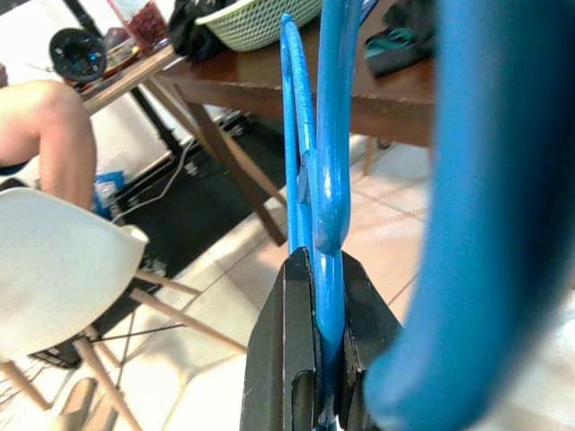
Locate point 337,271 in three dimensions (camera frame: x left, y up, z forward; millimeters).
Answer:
(-10, -12, 73)

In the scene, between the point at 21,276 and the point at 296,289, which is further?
the point at 21,276

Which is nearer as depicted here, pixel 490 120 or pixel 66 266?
pixel 490 120

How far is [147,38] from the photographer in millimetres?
1167

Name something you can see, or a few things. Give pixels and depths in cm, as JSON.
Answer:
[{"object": "pale green basket", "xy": [261, 21], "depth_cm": 64.4}]

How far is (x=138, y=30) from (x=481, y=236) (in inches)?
52.71

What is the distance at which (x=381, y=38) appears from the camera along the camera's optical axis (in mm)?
427

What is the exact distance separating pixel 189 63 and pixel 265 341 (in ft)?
3.007

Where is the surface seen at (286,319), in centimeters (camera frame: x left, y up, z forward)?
(0.0, -2.1, 7.1)

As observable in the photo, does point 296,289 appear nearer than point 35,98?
Yes

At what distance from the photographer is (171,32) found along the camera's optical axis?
82.8cm

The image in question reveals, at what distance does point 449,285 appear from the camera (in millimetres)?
60

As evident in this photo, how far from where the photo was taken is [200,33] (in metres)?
0.740

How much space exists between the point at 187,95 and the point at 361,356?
86.8cm

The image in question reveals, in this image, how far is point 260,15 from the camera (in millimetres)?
632

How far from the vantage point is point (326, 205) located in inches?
2.69

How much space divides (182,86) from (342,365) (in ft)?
2.798

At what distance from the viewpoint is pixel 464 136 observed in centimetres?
6.0
